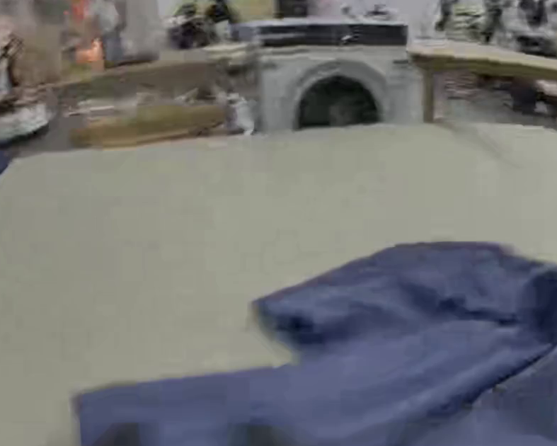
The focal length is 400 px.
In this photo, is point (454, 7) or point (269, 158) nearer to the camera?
point (269, 158)

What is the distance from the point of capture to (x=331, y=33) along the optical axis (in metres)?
1.356

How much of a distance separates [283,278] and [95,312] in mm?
224

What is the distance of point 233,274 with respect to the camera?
1.595 ft

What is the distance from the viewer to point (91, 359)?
350 mm

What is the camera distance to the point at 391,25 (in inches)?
54.44

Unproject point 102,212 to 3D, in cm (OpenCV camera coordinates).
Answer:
(-29.4, -1.9, 63.5)

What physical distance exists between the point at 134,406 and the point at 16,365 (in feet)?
0.482

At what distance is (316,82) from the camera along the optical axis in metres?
1.446

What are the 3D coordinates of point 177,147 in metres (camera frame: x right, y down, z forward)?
(-0.245, -0.190, 0.970)

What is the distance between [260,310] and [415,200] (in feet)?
1.242

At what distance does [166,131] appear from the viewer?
63.18 inches

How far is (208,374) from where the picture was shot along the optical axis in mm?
338

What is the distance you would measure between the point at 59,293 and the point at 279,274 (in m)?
0.273

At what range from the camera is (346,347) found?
1.202ft

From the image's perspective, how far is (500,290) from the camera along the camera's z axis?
42.1 cm

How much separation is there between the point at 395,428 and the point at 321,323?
0.179m

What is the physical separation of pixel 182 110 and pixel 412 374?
5.947ft

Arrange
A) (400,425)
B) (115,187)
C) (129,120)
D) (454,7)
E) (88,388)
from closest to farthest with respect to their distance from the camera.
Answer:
1. (400,425)
2. (88,388)
3. (115,187)
4. (129,120)
5. (454,7)

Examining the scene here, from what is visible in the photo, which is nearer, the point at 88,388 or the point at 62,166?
the point at 88,388

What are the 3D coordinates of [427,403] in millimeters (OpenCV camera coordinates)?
(122, 136, 286)

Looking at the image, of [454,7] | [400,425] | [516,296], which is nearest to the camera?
[400,425]
